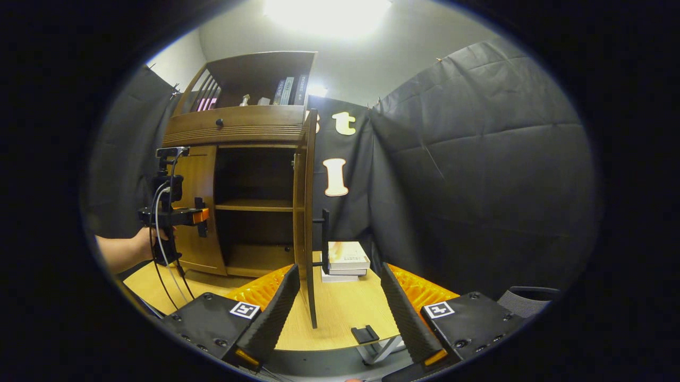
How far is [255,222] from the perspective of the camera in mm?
838

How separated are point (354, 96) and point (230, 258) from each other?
1.748 m

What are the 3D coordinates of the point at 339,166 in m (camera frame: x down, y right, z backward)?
(-0.250, -0.013, -1.310)

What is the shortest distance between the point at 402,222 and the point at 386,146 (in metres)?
0.587

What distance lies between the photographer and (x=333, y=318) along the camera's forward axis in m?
0.424

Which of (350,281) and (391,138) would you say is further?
(391,138)

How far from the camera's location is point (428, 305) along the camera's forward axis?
0.066 metres

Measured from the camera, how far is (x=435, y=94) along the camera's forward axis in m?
0.608

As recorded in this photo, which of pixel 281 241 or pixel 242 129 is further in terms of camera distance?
pixel 281 241

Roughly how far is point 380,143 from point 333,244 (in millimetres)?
876

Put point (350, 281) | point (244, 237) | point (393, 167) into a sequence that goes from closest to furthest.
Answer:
point (350, 281) → point (244, 237) → point (393, 167)

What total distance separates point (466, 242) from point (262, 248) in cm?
95.2

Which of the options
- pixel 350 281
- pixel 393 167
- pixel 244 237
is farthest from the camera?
pixel 393 167

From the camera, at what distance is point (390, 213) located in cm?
105.6

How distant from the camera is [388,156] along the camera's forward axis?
108.4 centimetres

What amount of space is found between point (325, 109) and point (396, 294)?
1.581 m

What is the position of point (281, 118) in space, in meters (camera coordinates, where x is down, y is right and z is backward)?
(-0.283, -0.196, -0.479)

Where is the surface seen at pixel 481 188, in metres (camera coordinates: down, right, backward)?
(-0.026, 0.487, -0.449)

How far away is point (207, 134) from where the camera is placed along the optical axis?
1.331 ft

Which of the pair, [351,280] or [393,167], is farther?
[393,167]

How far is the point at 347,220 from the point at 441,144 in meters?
0.934

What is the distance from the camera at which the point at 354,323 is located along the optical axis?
0.393 metres

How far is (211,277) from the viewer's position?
497mm
